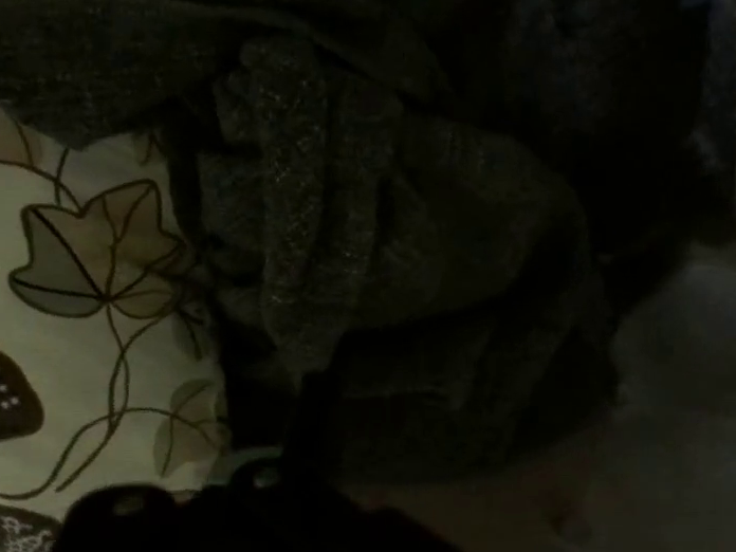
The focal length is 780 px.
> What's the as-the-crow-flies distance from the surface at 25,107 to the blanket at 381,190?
Roughly 7.9 inches in a straight line.
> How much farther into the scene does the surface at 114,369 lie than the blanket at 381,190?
Something like 3.7 inches.
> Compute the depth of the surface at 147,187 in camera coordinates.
I'd estimate 20.1 inches.
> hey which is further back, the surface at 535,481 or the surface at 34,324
The surface at 535,481 lies farther out.
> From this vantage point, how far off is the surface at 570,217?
Its depth is about 20.2 inches.
